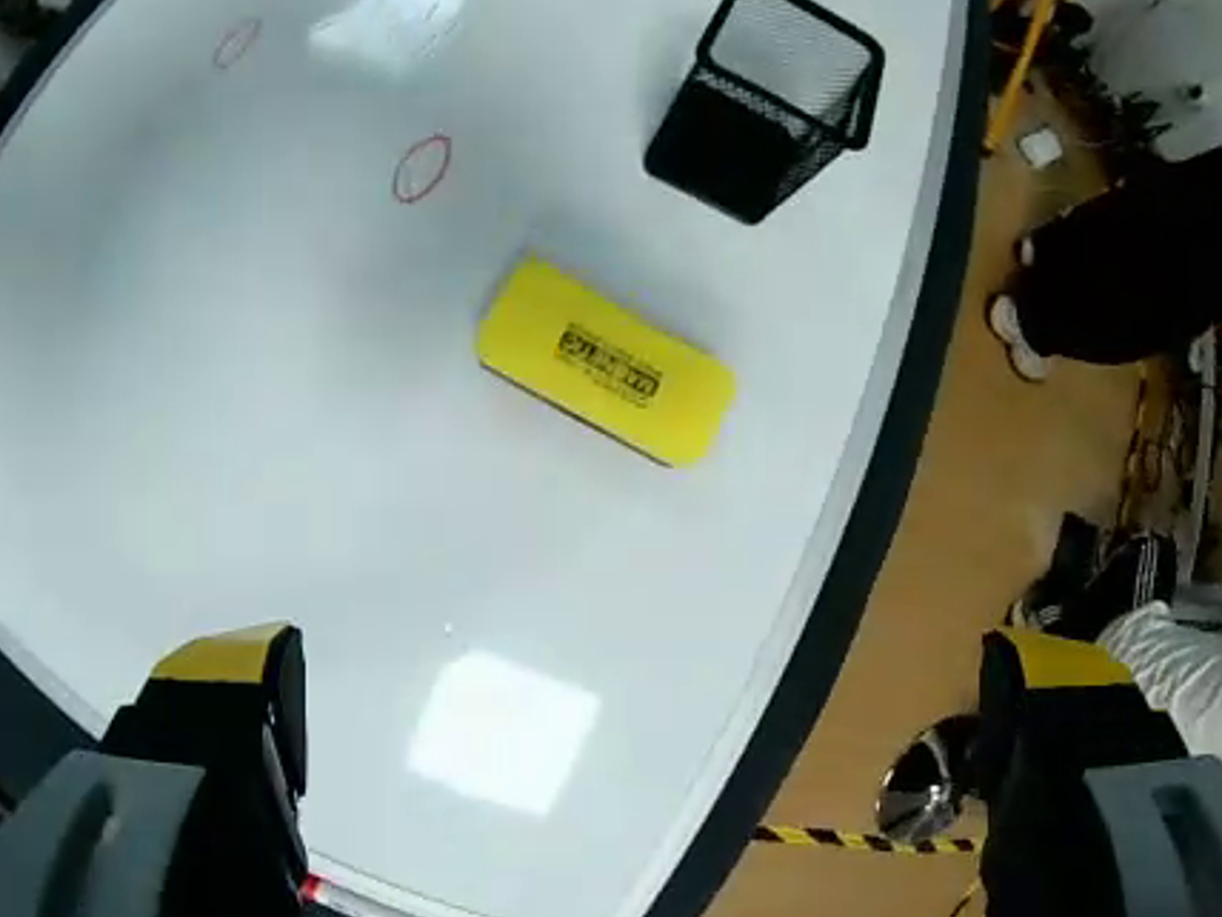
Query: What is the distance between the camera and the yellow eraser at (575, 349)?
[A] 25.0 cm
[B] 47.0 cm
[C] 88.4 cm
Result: [A] 25.0 cm
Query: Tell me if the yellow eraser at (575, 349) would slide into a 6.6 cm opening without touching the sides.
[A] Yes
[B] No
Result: [A] Yes
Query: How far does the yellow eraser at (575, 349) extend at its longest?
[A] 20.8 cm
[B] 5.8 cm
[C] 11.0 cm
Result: [C] 11.0 cm
